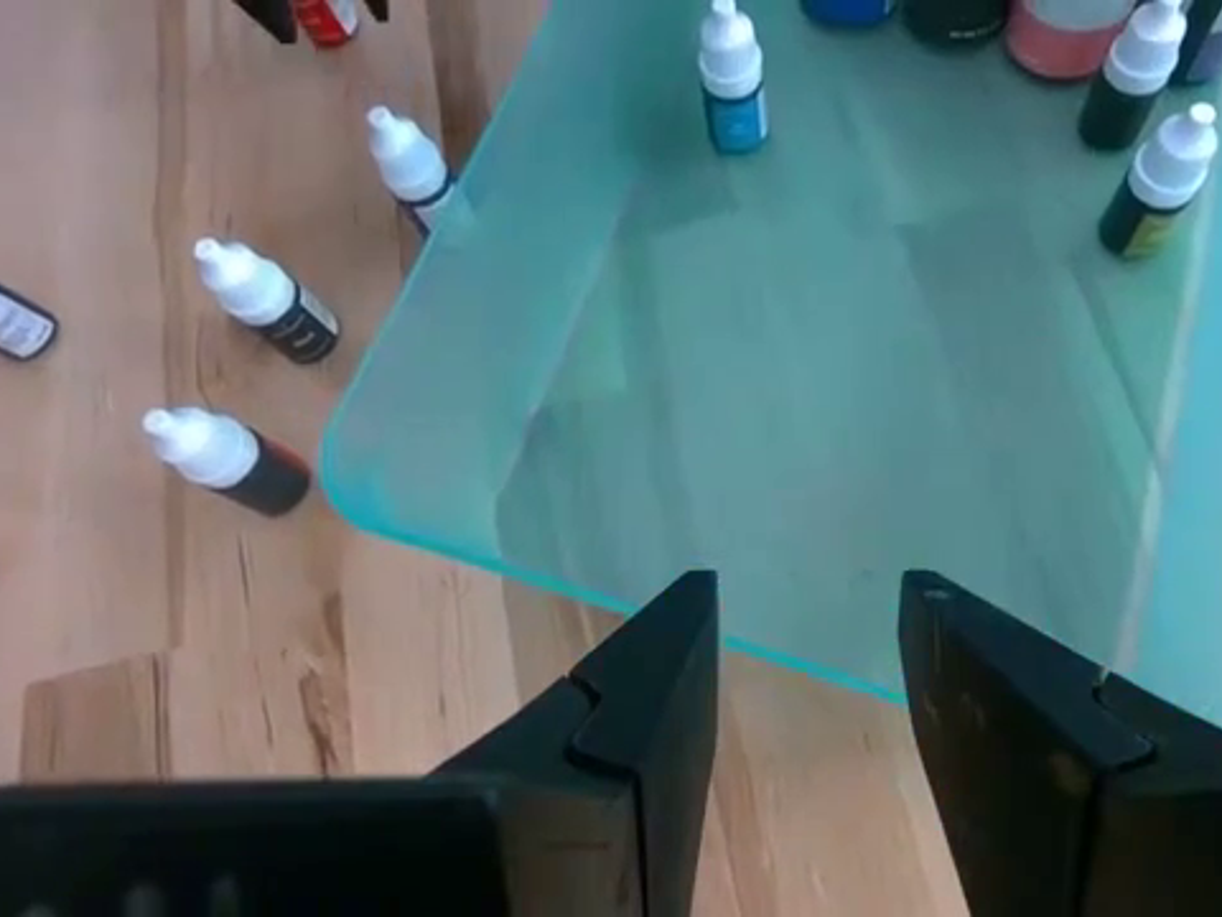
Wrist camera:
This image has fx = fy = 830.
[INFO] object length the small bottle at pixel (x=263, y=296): 46 mm
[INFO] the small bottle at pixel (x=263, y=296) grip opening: 17 mm
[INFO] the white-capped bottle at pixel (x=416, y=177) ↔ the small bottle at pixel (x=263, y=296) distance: 53 mm
